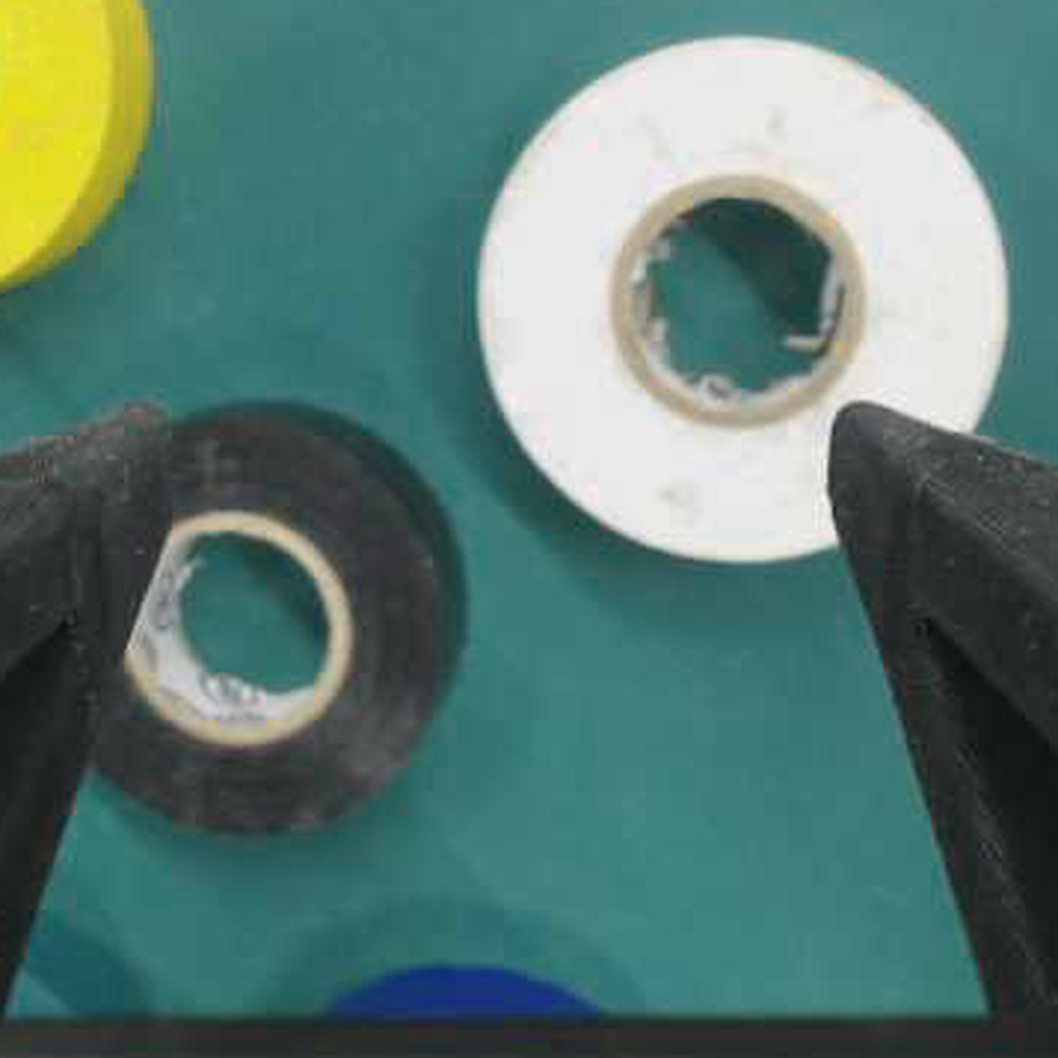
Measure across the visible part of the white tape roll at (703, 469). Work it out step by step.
Actual span ~ 7.4 cm
Edges: (538, 464), (932, 122)
Span in pixels = sqrt((932 - 538)**2 + (464 - 122)**2) = 522 px
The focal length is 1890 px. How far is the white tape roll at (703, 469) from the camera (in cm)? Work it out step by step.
Distance = focal length * actual span / span in pixels = 1890 * 7.4 / 522 = 26.8 cm
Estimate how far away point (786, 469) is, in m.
0.272
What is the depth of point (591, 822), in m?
0.305
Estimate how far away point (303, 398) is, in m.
0.305
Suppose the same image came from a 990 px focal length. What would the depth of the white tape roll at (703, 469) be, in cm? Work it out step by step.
Distance = focal length * actual span / span in pixels = 990 * 7.4 / 522 = 14.0 cm
